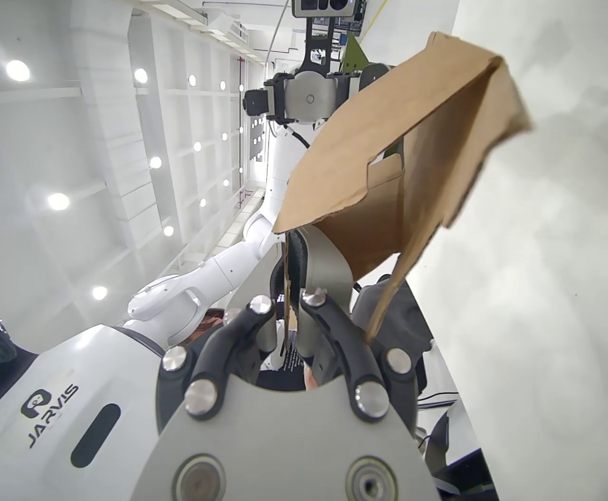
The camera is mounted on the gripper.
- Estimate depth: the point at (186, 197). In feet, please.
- 17.4 ft.
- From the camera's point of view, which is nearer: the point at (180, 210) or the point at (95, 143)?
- The point at (95, 143).
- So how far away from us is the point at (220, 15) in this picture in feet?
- 12.7 ft.
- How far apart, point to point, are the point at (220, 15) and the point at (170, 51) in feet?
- 3.9 ft.
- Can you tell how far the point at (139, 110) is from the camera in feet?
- 13.5 ft.
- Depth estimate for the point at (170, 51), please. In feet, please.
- 13.7 ft.
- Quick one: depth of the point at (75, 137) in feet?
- 10.7 ft.
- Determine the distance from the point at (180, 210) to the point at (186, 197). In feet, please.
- 1.3 ft.
